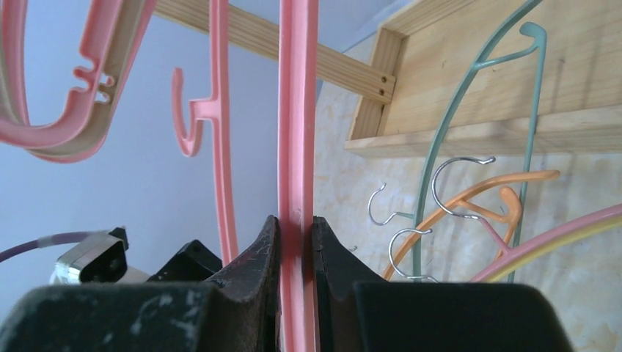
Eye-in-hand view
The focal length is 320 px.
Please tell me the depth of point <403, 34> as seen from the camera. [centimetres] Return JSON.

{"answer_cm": 54.9}

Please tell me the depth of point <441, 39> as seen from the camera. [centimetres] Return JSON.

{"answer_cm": 46.7}

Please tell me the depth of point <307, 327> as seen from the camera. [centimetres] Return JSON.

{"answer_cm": 13.8}

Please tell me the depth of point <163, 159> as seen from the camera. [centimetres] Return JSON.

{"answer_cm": 75.8}

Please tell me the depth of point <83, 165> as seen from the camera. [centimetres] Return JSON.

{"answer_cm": 69.4}

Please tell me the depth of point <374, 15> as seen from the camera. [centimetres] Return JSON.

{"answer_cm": 68.9}

